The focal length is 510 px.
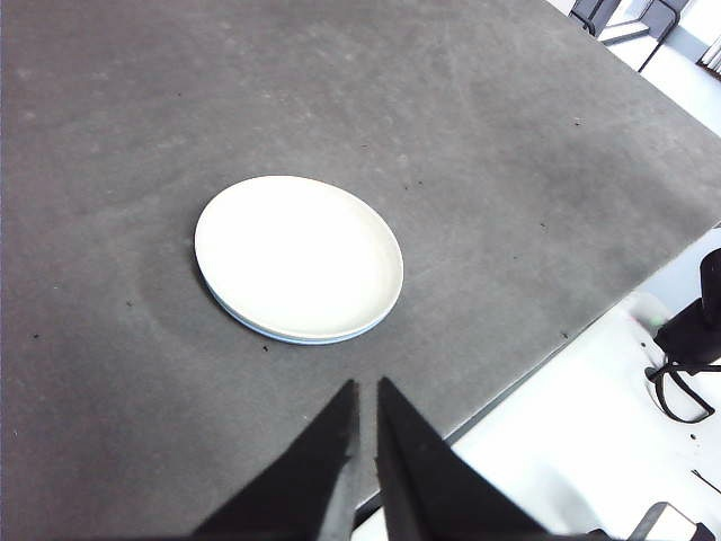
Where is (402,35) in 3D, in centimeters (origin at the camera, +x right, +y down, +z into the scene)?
(5.5, -38.5, 83.8)

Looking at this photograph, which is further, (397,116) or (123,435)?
(397,116)

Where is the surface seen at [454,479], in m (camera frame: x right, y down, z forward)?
(0.013, 0.032, 0.079)

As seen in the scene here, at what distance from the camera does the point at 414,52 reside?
0.819 meters

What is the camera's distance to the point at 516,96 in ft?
2.693

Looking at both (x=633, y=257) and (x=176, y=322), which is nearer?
(x=176, y=322)

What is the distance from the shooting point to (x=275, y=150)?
0.608 m

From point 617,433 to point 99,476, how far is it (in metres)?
0.455

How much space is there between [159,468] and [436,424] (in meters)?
0.230

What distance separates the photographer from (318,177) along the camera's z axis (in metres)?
0.601

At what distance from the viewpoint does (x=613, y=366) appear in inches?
21.53

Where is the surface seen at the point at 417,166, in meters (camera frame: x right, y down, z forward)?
(0.062, -0.134, 0.656)

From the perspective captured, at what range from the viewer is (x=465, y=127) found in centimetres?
73.4

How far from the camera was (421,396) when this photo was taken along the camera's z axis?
0.473m

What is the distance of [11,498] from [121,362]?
0.116 metres

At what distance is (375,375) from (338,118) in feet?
1.182

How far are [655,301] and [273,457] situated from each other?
1.600ft

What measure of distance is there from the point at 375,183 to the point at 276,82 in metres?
0.205

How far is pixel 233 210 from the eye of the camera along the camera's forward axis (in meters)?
0.514

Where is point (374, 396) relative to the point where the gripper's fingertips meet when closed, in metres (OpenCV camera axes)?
(0.004, 0.083, 0.337)

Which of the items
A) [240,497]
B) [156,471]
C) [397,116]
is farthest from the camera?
[397,116]

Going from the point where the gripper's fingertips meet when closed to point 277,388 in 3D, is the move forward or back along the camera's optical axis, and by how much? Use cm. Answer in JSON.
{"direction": "forward", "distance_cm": 31.8}

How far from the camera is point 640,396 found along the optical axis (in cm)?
53.2

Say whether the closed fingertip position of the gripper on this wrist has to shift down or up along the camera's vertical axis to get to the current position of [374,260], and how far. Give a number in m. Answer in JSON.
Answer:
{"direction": "up", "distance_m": 0.040}

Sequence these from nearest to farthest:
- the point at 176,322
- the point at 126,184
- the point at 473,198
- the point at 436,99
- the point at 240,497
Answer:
the point at 240,497, the point at 176,322, the point at 126,184, the point at 473,198, the point at 436,99

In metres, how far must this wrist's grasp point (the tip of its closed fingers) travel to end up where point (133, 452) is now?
0.332

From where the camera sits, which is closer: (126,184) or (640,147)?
(126,184)
